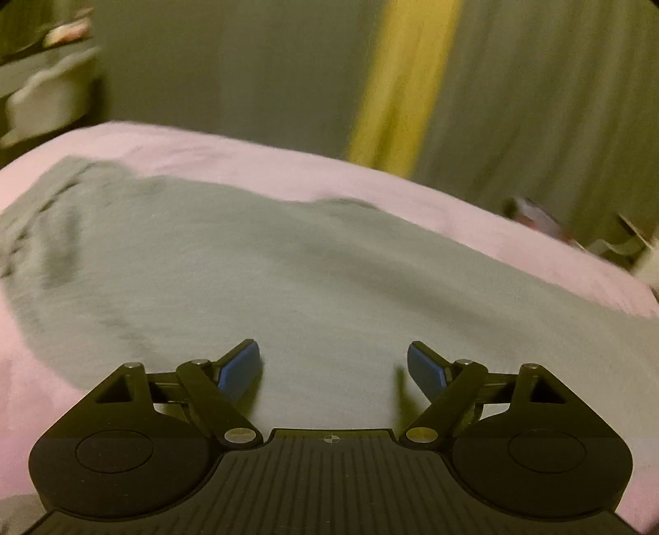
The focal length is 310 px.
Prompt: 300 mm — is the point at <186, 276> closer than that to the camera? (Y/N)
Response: Y

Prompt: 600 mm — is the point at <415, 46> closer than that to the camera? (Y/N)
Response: N

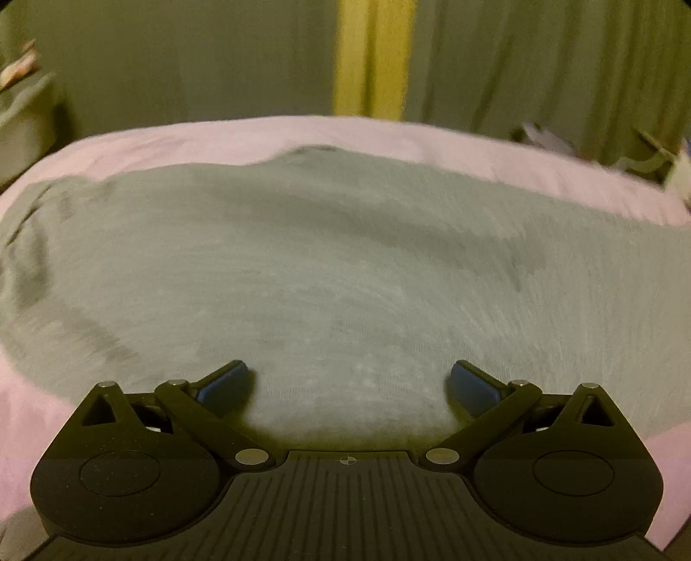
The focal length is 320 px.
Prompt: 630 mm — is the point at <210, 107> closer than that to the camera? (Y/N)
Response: N

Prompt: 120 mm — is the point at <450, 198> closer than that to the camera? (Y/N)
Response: N

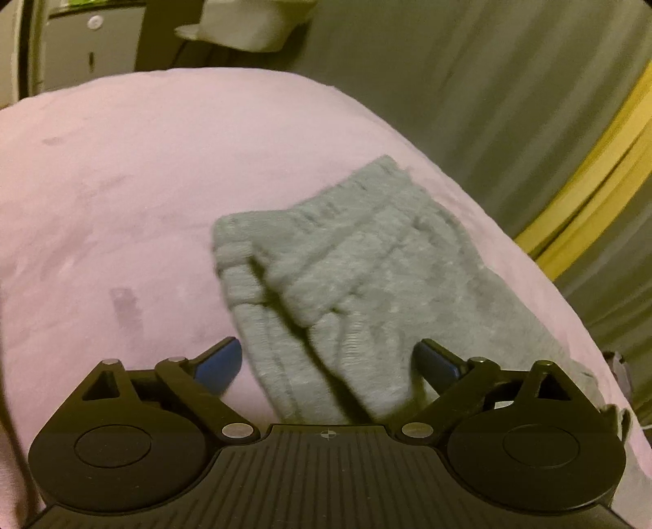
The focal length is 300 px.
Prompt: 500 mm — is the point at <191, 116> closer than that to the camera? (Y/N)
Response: Y

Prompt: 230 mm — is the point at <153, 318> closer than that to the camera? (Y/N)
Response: Y

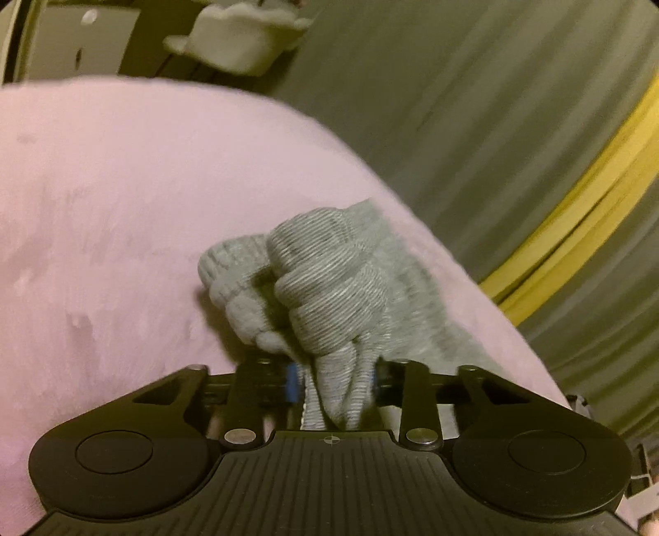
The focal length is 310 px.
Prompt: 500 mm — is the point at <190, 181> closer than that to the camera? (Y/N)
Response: Y

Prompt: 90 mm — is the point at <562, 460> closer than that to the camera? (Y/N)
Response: Y

